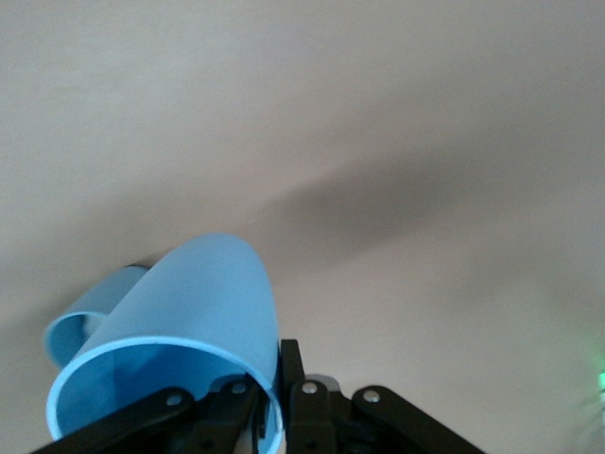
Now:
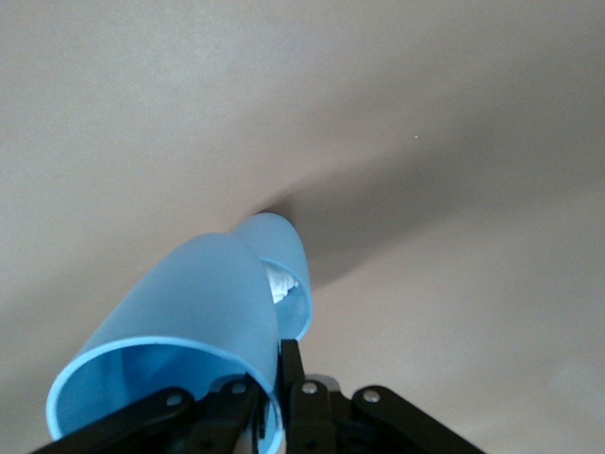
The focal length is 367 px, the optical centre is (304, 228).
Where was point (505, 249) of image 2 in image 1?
[326, 309]
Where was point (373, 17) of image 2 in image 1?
[217, 138]
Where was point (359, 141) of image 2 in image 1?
[209, 222]
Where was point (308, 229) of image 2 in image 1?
hidden
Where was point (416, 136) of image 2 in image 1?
[252, 223]
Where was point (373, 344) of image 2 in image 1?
hidden
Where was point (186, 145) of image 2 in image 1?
[70, 212]
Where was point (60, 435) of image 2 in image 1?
on the gripper
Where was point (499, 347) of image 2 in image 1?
hidden
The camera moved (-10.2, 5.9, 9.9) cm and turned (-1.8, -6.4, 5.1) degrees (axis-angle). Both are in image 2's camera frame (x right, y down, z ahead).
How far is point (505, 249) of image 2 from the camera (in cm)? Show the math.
Match in image 1: (326, 309)
Lens distortion: small
Corrected for the turn = (326, 309) rotated by (1.8, 6.4, -5.1) degrees = (374, 294)
Disparity in x = 374 − 505 = -131 px
Pixels from centre = 374 − 304 = 70 px
Depth = (focal length × move right − pixels from centre × move ahead) ÷ disparity = (367 × (-10.2) − 70 × 9.9) ÷ (-131) = (-3743.4 − 693) ÷ (-131) = -4436.4 ÷ (-131) = 33.9 cm
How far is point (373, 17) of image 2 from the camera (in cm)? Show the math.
Match in image 1: (217, 138)
Lens distortion: small
Corrected for the turn = (217, 138) rotated by (1.8, 6.4, -5.1) degrees = (251, 134)
Disparity in x = 251 − 373 = -122 px
Pixels from centre = 251 − 304 = -53 px
Depth = (focal length × move right − pixels from centre × move ahead) ÷ disparity = (367 × (-10.2) − (-53) × 9.9) ÷ (-122) = (-3743.4 − (-524.7)) ÷ (-122) = -3218.7 ÷ (-122) = 26.4 cm
